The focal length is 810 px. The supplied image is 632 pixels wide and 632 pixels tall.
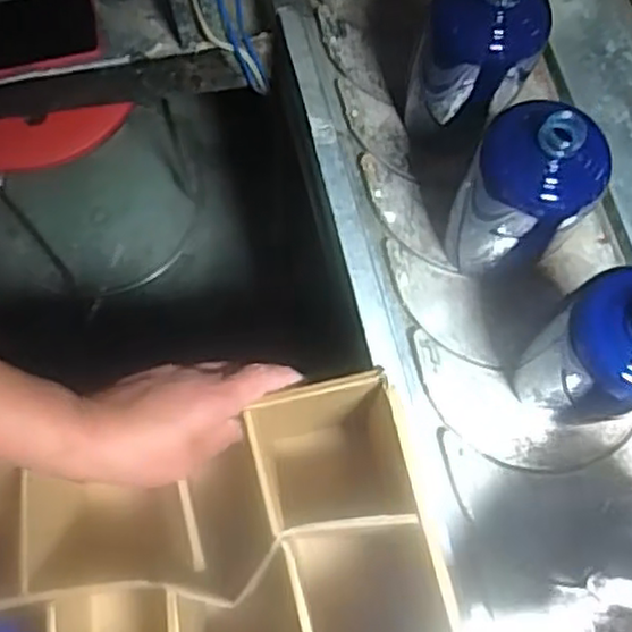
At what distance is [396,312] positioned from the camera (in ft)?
2.085

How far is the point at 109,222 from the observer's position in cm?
133.6

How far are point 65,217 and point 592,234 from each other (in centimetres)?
92.9

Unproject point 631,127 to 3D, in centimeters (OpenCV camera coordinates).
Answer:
(26.1, -15.8, 66.8)

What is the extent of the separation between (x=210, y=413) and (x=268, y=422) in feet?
0.699

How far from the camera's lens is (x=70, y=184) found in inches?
52.67

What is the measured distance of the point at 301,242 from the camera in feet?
4.359

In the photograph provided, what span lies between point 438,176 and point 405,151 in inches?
1.40

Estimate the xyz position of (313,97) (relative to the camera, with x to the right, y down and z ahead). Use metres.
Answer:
(-0.002, -0.187, 0.668)

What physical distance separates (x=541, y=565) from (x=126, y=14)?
1.893 feet

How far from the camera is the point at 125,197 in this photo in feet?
4.422

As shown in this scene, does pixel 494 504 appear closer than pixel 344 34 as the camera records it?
Yes

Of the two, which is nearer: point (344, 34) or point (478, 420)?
point (478, 420)

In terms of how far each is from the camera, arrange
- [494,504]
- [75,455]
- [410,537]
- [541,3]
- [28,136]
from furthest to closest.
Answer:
[28,136], [410,537], [494,504], [541,3], [75,455]

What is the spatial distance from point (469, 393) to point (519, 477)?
2.65 inches

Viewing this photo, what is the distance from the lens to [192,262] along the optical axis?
1341 millimetres

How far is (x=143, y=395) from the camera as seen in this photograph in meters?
0.486

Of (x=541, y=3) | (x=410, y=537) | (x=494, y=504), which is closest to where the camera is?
(x=541, y=3)

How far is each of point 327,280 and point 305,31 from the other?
656mm

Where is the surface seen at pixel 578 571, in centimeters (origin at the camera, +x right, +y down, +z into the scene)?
(17.8, 17.1, 58.7)

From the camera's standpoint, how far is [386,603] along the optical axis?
0.653 metres

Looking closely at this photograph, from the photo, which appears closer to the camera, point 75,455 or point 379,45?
point 75,455

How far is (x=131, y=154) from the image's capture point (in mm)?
1356
